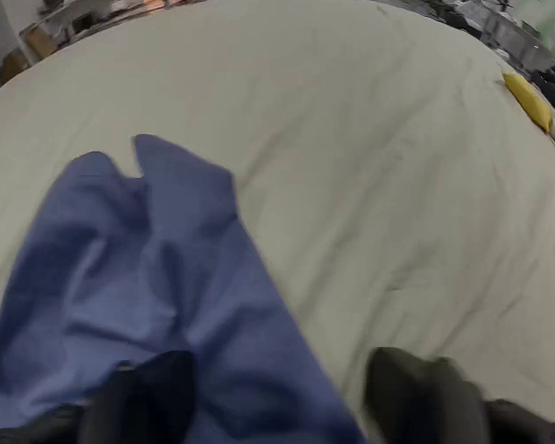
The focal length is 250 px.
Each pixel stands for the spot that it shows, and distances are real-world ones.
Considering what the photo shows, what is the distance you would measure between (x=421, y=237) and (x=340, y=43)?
0.238m

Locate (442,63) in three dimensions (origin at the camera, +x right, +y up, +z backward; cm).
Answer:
(21.0, 21.1, -23.6)

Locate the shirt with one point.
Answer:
[143,278]

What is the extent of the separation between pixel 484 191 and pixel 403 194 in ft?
0.233

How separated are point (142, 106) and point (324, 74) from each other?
15.0 cm

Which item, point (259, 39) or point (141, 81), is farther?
point (259, 39)

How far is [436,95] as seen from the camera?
0.185 m

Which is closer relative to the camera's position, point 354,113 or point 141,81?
point 354,113

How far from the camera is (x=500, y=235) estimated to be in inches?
4.53

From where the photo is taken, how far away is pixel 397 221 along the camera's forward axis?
4.64 inches

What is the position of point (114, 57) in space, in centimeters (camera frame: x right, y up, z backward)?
(-22.3, 23.1, -24.9)

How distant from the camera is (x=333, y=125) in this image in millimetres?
152

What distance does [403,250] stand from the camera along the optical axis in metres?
0.110

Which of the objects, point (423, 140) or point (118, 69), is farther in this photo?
point (118, 69)

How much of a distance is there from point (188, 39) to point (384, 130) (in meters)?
0.263

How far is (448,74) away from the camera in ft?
0.718

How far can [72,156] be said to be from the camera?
0.149m

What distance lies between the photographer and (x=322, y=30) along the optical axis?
25.2 centimetres
